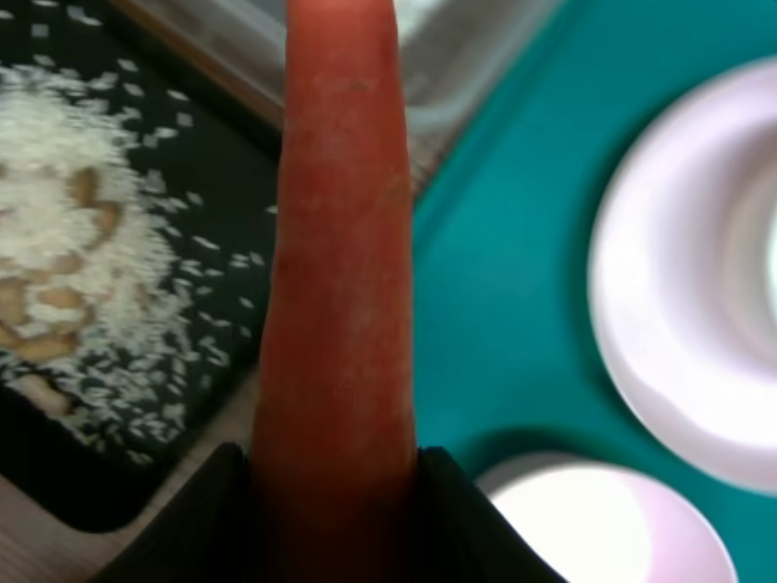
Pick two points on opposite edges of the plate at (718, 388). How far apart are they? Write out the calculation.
True size ≈ 17.6 cm
Opposite edges: (732, 72), (732, 482)
Apparent size = 482 − 72 = 410 px
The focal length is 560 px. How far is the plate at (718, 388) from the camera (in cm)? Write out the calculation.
Distance from the camera = focal length × true size ÷ apparent size = 560 × 17.6 ÷ 410 = 24.0 cm
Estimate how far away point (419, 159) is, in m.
0.25
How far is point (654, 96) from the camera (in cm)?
25.0
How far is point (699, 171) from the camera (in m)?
0.24
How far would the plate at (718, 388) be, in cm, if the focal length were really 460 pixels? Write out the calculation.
Distance from the camera = focal length × true size ÷ apparent size = 460 × 17.6 ÷ 410 = 19.7 cm
